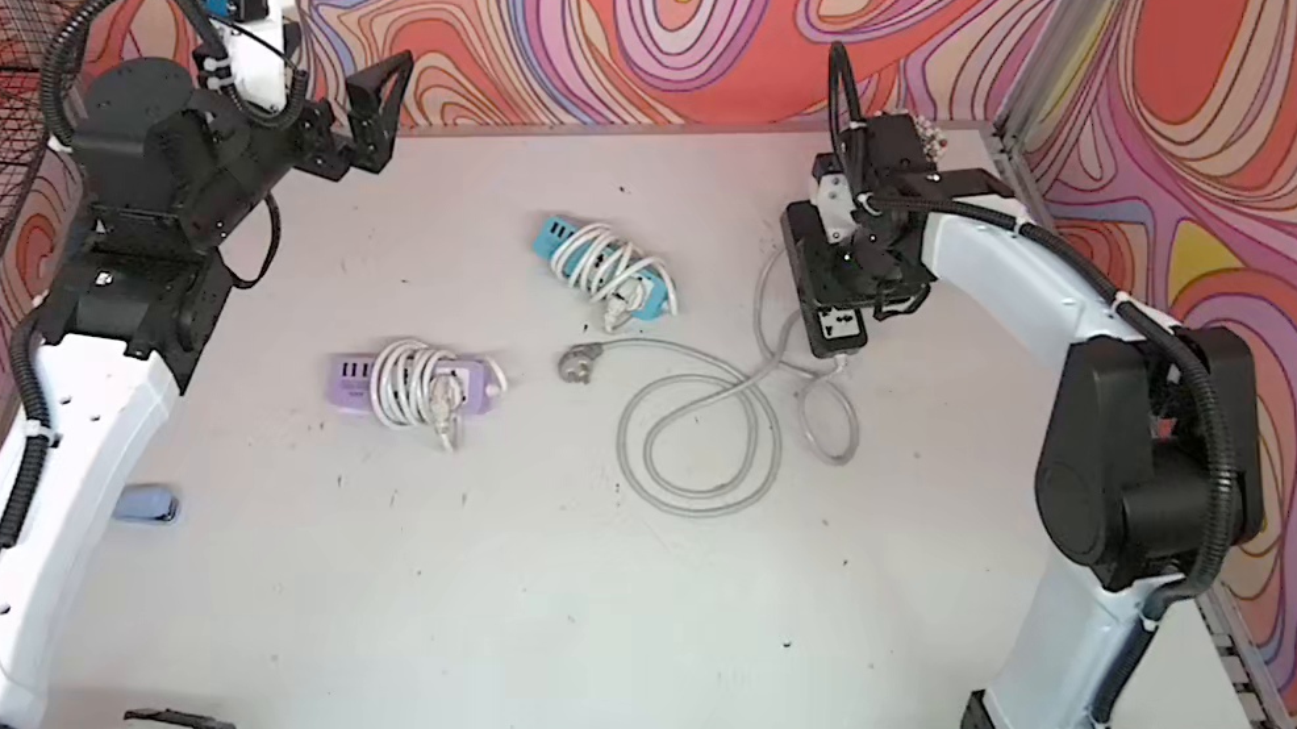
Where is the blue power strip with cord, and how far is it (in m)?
(629, 287), 0.996 m
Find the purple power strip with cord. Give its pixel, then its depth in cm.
(413, 384), 91.9 cm
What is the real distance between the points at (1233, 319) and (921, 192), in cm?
42.2
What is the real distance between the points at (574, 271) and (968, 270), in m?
0.448
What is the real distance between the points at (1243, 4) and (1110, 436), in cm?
59.3
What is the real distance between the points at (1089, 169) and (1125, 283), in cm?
14.4
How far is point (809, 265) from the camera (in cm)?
87.2
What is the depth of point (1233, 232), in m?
0.885
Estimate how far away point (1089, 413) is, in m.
0.512
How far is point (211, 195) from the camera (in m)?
0.572
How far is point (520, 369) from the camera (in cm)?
100.2
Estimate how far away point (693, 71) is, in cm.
120.8
